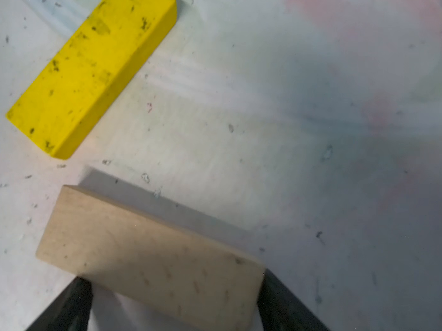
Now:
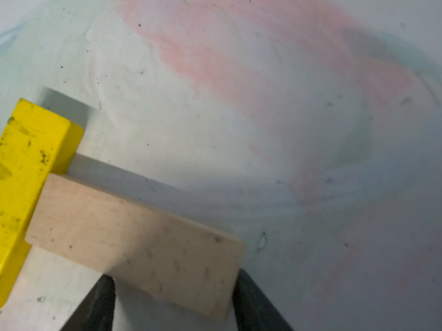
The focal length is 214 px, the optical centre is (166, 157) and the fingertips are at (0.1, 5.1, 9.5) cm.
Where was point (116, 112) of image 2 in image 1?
[207, 10]
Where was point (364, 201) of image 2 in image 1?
[430, 138]
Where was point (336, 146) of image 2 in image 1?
[411, 84]
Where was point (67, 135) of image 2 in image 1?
[169, 11]
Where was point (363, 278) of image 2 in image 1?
[416, 203]
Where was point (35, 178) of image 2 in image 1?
[133, 40]
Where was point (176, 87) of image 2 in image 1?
[269, 0]
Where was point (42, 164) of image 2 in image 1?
[142, 30]
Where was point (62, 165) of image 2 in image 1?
[152, 45]
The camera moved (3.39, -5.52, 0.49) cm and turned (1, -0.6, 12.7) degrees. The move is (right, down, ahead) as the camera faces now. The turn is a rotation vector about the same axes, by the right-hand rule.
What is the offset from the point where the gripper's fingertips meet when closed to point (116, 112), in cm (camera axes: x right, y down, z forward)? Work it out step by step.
Match in image 1: (207, 10)
Lens distortion: small
Corrected for the turn = (207, 10) rotated by (-1, 0.6, -12.7) degrees = (176, 10)
Parallax in y = 10 − 112 = -102 px
Pixels from centre = 10 − 157 = -147 px
Depth = (focal length × move down − pixels from centre × move ahead) / parallax = (214 × (-5.52) − (-147) × 0.49) / (-102) = (-1181.28 − (-72.03)) / (-102) = -1109.25 / (-102) = 10.9 cm
Right of the camera ≈ -2.6 cm
Down from the camera ≈ -2.1 cm
From the fingertips = (right, down, depth) − fingertips = (-2.6, -2.1, 10.9) − (0.1, 5.1, 9.5) = (-2.7, -7.2, 1.4) cm
Would the fingertips close on that exact spot? no
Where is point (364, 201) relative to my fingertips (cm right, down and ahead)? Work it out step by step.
Match in image 1: (430, 138)
Lens distortion: small
Corrected for the turn = (430, 138) rotated by (-1, 0.6, -12.7) degrees = (424, 83)
Parallax in y = 83 − 201 = -118 px
Pixels from centre = 83 − 157 = -74 px
Depth = (focal length × move down − pixels from centre × move ahead) / parallax = (214 × (-5.52) − (-74) × 0.49) / (-118) = (-1181.28 − (-36.26)) / (-118) = -1145.02 / (-118) = 9.7 cm
Right of the camera = (x − centre x) × depth / focal length = (364 − 166) × 9.7 / 214 = 9.0 cm
Down from the camera = (y − centre y) × depth / focal length = (201 − 157) × 9.7 / 214 = 2.0 cm
From the fingertips = (right, down, depth) − fingertips = (9.0, 2.0, 9.7) − (0.1, 5.1, 9.5) = (8.9, -3.1, 0.2) cm
Would the fingertips close on that exact spot? no
